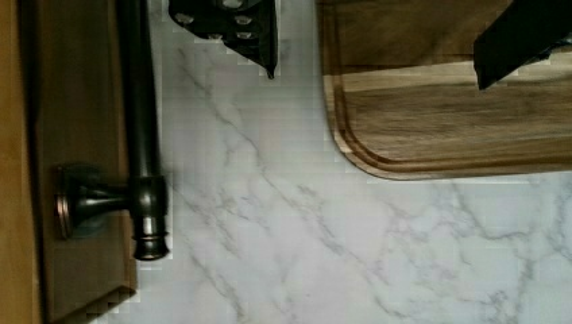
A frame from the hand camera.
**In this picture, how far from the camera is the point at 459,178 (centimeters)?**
The point at 459,178 appears at a camera distance of 34.4 cm.

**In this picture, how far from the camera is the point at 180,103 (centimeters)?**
The point at 180,103 appears at a camera distance of 36.8 cm.

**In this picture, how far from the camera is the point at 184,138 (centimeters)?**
The point at 184,138 appears at a camera distance of 36.7 cm.

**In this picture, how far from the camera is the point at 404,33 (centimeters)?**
The point at 404,33 appears at a camera distance of 33.4 cm.

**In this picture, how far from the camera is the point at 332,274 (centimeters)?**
The point at 332,274 appears at a camera distance of 35.4 cm.

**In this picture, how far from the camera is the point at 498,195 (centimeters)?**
The point at 498,195 appears at a camera distance of 34.0 cm.

